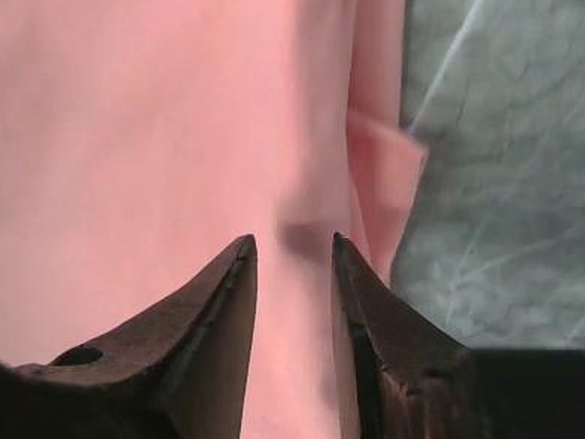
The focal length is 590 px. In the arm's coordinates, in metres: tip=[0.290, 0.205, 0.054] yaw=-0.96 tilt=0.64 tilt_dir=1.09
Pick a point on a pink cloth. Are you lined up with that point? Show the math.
Pink cloth: at (113, 42)
Spot straight below the gripper: (312, 229)
Error right in the image ≈ -0.065 m
Error up in the image ≈ 0.049 m
Image right, in the arm's axes = (cos(yaw), sin(yaw)) = (cos(-0.96), sin(-0.96)) = (0.574, -0.819)
Image up, in the arm's axes = (-sin(yaw), cos(yaw)) = (0.819, 0.574)
Move = error right × image right + error up × image up = -0.065 × (0.574, -0.819) + 0.049 × (0.819, 0.574) = (0.003, 0.081) m
New position = tip + move = (0.290, 0.205) + (0.003, 0.081) = (0.293, 0.286) m
Distance to move = √(0.003² + 0.081²) = 0.081 m
Lined up (within 0.02 m)? 0.081 ≥ 0.02, so no
